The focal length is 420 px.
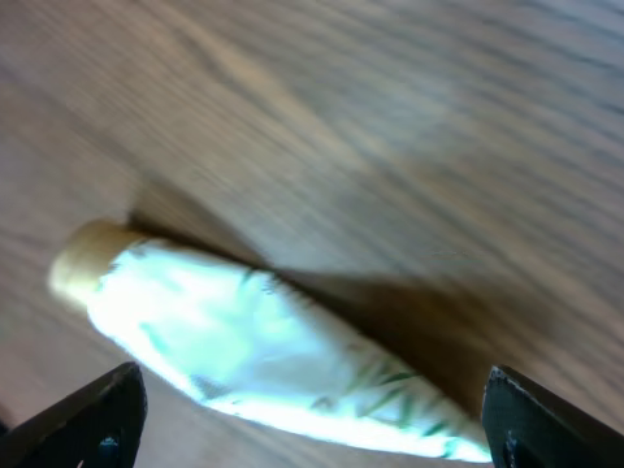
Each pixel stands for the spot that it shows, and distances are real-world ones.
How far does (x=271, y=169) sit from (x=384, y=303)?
0.263 feet

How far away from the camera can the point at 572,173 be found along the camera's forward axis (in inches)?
5.93

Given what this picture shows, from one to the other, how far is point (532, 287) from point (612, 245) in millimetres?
32

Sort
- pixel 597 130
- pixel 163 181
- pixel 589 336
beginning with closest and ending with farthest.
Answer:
pixel 597 130 → pixel 589 336 → pixel 163 181

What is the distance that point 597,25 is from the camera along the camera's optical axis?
5.29 inches

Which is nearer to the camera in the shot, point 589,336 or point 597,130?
point 597,130

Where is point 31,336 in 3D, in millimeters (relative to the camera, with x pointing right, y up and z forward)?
(-202, -73, 301)

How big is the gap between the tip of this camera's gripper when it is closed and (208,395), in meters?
0.100

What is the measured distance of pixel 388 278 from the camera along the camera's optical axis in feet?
0.621

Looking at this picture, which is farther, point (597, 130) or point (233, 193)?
point (233, 193)

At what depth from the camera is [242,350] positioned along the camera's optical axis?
183mm

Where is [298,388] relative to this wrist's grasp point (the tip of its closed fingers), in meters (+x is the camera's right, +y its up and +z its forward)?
(-0.005, -0.026, 0.071)

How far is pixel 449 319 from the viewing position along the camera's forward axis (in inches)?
7.31

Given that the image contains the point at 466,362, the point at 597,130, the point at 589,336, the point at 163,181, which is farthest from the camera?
the point at 163,181

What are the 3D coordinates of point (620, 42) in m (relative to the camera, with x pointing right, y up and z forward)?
(0.099, 0.062, 0.134)

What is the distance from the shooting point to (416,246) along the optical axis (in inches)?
7.07

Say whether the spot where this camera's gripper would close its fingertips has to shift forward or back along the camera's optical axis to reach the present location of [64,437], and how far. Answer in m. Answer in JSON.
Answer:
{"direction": "back", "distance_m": 0.029}

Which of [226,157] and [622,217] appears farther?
[226,157]

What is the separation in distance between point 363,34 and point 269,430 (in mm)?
216

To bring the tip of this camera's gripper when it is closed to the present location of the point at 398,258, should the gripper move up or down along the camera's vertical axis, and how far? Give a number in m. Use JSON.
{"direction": "up", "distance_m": 0.024}

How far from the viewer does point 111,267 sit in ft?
0.625

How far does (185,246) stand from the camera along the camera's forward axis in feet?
0.730

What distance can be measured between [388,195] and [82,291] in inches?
5.65

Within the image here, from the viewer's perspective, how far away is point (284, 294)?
19.7 centimetres

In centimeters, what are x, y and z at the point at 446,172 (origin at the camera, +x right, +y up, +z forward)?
(5.3, 2.4, 16.5)

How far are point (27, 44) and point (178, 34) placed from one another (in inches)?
3.69

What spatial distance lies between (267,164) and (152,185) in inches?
2.67
